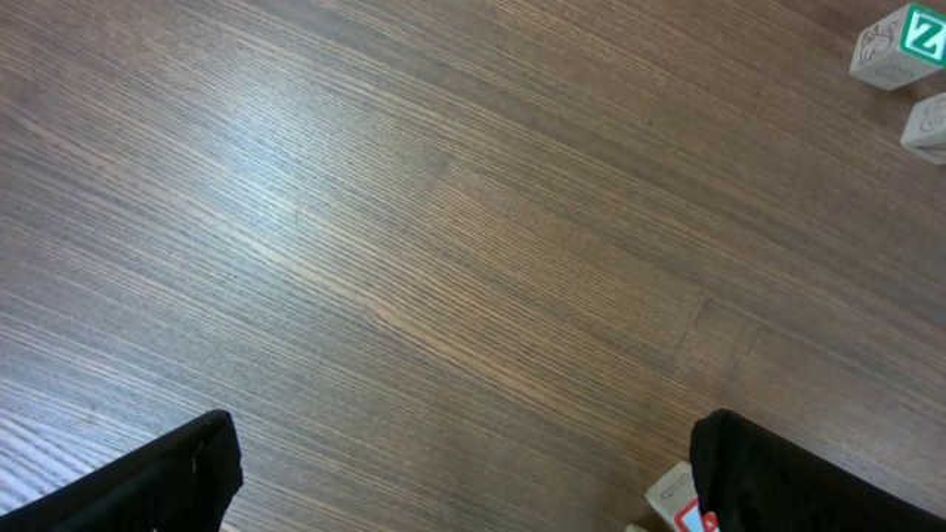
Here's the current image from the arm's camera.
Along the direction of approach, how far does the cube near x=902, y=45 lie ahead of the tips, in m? Approximately 0.22 metres
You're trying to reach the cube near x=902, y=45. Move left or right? Right
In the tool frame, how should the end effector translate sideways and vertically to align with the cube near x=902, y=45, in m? 0.24 metres right, 0.07 metres up
